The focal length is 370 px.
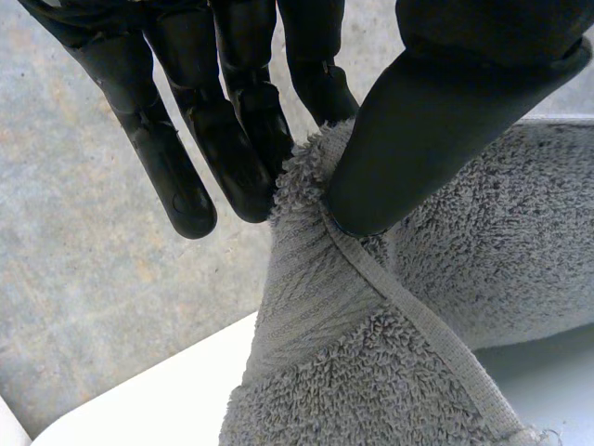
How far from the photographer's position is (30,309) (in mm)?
548

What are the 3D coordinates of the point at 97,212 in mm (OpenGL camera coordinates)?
(-313, 22, -566)

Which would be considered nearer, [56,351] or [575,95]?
[56,351]

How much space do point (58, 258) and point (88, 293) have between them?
0.228ft

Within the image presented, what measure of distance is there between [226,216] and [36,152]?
0.969 feet

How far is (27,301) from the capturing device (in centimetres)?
54.6

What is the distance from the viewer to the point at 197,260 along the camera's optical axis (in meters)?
0.624

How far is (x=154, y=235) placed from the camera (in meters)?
0.597

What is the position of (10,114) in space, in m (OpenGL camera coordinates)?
(-0.411, 0.159, -0.516)

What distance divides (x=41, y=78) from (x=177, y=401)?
0.498 m

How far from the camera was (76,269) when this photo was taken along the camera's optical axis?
1.851 feet

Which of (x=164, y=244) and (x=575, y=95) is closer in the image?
(x=164, y=244)

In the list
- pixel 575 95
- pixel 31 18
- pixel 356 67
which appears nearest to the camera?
pixel 31 18

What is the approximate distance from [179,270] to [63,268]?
17.2 cm

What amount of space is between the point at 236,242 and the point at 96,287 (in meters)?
0.232

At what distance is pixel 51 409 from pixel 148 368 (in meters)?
0.151

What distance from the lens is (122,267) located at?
0.585 meters

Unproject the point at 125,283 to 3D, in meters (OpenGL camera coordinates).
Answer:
(-0.280, -0.094, -0.589)

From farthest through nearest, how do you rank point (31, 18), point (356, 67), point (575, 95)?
point (575, 95) → point (356, 67) → point (31, 18)

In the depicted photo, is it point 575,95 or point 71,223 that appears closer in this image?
point 71,223

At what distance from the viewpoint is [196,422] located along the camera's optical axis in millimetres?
432

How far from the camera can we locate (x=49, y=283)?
553 mm

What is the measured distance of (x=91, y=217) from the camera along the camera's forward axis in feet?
1.850
